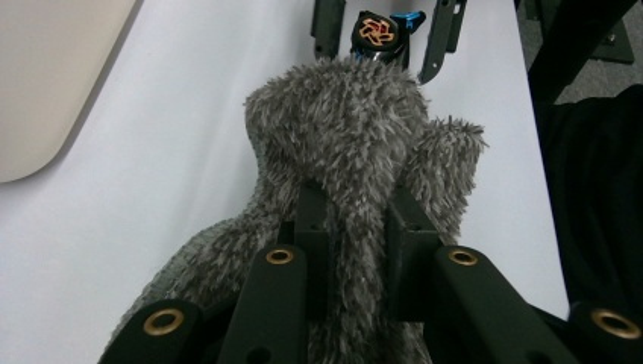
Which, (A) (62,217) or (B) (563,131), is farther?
(B) (563,131)

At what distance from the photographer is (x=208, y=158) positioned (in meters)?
0.202

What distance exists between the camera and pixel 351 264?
8.2 cm

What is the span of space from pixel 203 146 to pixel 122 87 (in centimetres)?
7.7

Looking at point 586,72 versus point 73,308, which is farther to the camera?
point 586,72

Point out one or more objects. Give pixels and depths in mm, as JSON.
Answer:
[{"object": "fuzzy grey sock", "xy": [357, 143], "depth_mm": 91}]

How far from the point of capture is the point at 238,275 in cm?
9.0

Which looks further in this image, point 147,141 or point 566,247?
point 566,247

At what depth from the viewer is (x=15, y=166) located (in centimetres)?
17.5

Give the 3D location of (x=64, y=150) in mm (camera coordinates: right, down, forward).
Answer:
(-159, -19, 202)

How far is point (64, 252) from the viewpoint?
0.177 m

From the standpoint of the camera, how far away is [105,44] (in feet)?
0.713

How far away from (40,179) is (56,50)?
7.5 centimetres

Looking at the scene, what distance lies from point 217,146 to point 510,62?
0.705ft

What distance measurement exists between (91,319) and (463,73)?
270mm

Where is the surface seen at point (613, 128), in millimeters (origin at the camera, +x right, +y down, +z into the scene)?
(251, -47, 281)

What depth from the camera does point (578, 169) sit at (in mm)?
275

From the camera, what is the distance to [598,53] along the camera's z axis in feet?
3.557
